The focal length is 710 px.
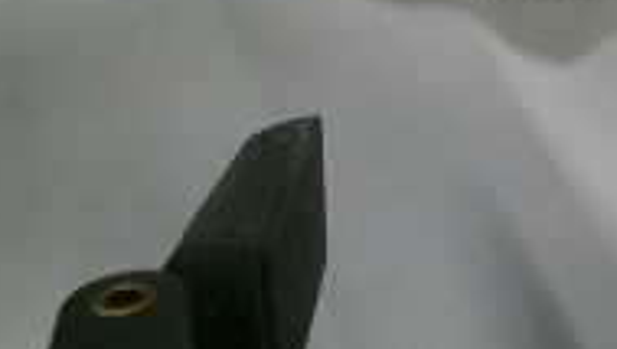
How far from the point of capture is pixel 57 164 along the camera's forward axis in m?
0.225

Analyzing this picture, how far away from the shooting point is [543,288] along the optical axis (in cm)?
15.2

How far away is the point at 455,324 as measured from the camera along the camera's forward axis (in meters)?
0.155

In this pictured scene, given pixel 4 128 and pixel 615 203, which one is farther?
pixel 4 128

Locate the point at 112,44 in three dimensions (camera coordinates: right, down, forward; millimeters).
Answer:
(-64, -44, 248)

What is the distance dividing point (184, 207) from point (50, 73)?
84 millimetres

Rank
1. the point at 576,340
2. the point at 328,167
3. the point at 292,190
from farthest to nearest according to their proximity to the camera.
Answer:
the point at 328,167, the point at 576,340, the point at 292,190

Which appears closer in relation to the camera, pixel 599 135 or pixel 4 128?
pixel 599 135

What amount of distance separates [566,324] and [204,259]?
10.0 centimetres

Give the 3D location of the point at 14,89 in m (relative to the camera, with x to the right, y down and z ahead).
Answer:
(-0.095, -0.029, 0.251)

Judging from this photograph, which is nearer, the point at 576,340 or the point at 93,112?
the point at 576,340

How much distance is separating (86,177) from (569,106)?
137 mm

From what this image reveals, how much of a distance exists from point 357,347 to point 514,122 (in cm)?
6.9

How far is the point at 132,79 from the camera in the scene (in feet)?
0.772

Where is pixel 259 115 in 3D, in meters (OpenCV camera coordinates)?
(-0.013, -0.017, 0.208)

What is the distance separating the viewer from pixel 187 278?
0.075 m

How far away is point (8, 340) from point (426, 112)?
0.395 ft

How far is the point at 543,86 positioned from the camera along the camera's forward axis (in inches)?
7.16

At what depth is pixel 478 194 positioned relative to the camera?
0.560 feet

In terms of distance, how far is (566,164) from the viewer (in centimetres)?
16.7

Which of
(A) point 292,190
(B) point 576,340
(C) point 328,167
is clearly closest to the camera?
(A) point 292,190

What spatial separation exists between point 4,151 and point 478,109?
0.479 feet

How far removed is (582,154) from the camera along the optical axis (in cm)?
16.7
